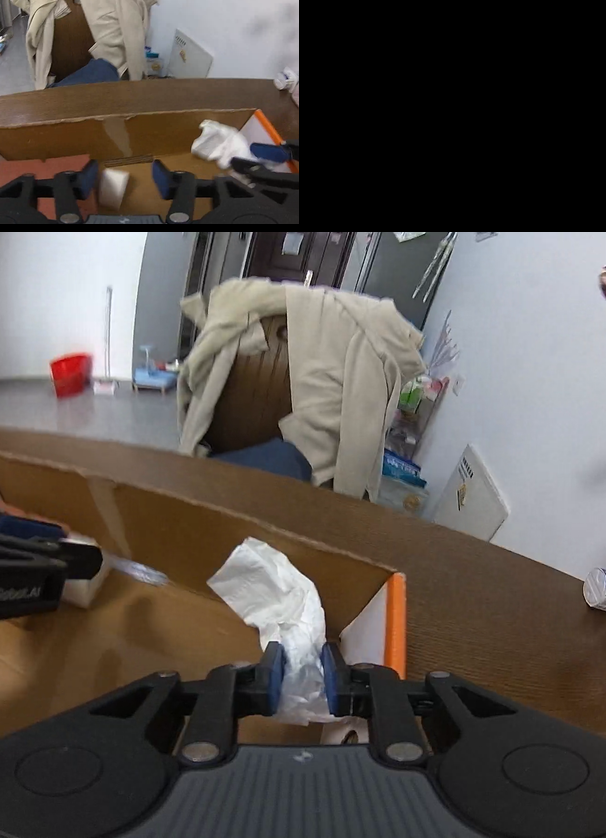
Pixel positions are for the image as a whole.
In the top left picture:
<question>Give the depth of the white foam block near column 113, row 188 relative to the camera.</question>
<answer>approx. 155 mm</answer>
<question>Between the wooden worktop near column 1, row 111 and the open cardboard box near column 116, row 136, what's the distance?</question>
<answer>approx. 200 mm</answer>
